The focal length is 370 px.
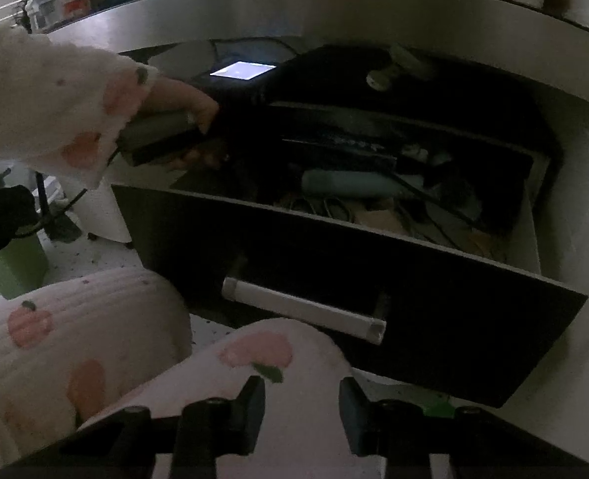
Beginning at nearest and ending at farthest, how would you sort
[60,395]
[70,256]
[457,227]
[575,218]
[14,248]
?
[60,395], [575,218], [457,227], [14,248], [70,256]

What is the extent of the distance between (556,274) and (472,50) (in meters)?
0.247

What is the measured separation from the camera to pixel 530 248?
32.6cm

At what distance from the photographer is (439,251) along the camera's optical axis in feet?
0.826

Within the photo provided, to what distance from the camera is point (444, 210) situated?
45.4 centimetres

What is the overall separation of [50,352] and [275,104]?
15.90 inches

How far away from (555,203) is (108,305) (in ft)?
1.667

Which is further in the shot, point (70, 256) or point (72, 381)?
point (70, 256)

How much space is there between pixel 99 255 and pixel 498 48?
47.86 inches

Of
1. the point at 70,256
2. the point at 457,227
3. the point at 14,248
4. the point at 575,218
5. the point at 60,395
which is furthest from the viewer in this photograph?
the point at 70,256

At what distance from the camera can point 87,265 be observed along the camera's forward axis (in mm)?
1091

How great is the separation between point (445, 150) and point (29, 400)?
0.519 m

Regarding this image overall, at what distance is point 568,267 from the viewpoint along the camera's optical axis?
0.985 feet

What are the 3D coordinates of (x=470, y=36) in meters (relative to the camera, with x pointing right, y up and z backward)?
(0.157, 0.194, -0.275)

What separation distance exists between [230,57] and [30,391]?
889 millimetres

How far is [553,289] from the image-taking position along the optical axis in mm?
226

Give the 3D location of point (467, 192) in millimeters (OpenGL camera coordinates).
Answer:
(219, 66, -433)

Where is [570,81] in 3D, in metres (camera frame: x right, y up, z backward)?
(0.254, 0.162, -0.251)

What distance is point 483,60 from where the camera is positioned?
28.4 centimetres

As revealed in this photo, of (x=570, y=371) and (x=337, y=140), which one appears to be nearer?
(x=570, y=371)

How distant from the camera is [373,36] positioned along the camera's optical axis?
31.5 centimetres

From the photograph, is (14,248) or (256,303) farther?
(14,248)

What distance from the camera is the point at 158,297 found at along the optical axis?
351 millimetres
